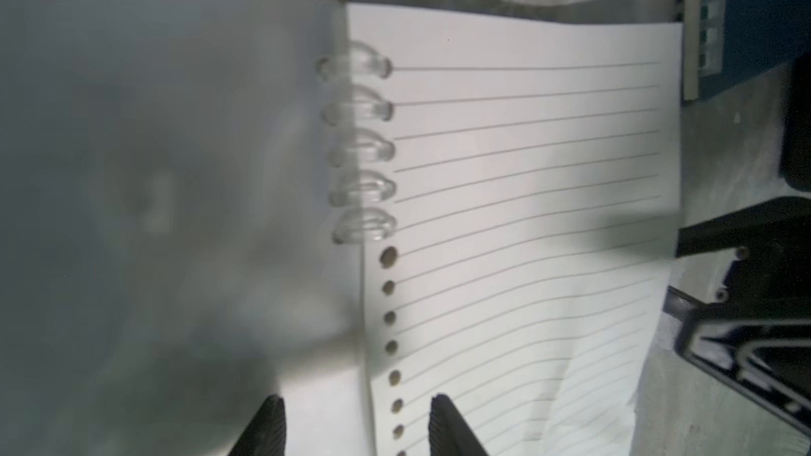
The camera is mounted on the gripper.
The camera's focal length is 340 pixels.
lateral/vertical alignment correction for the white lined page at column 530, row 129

2.5in to the right and 2.3in up should do it.

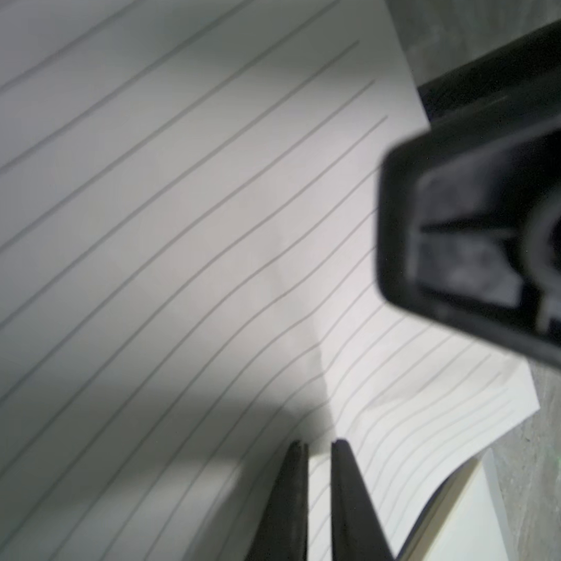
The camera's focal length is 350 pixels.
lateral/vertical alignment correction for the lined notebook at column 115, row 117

1.3in to the left and 3.2in up should do it.

